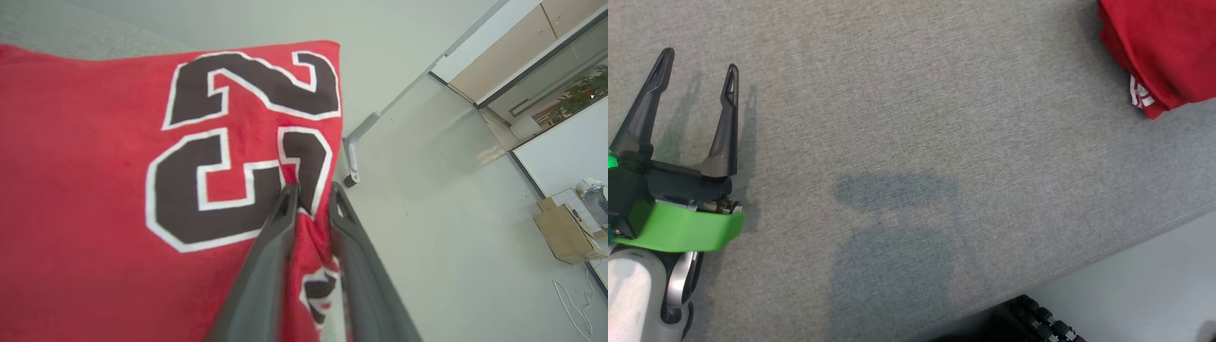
Input: Estimate how far from the lens the spot at (89,45) is.
Output: approximately 22.0cm
Input: Estimate the camera's range to the spot at (101,33).
Output: approximately 23.7cm
Input: Is the spot at (73,23) in front of the spot at (369,78), as seen from the camera? Write 1 for yes and 0 for no.
Output: 1
Input: Determine whether the spot at (384,70) is located at a distance greater than 40cm from the camera. Write 1 for yes and 0 for no.
Output: 1
